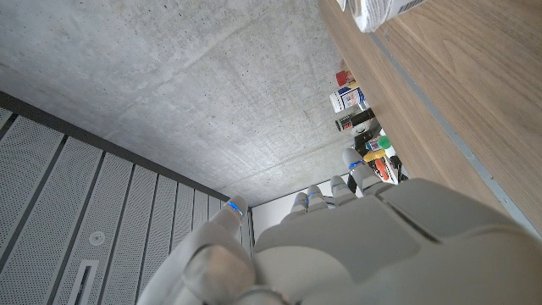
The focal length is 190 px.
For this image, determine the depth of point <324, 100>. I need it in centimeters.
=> 135.2 centimeters
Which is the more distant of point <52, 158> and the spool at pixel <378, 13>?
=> Point <52, 158>
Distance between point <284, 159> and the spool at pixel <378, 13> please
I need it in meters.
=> 1.765 meters
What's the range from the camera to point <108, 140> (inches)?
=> 52.8 inches
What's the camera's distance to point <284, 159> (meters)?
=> 1.911 meters
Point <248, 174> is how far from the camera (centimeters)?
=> 202.3 centimeters
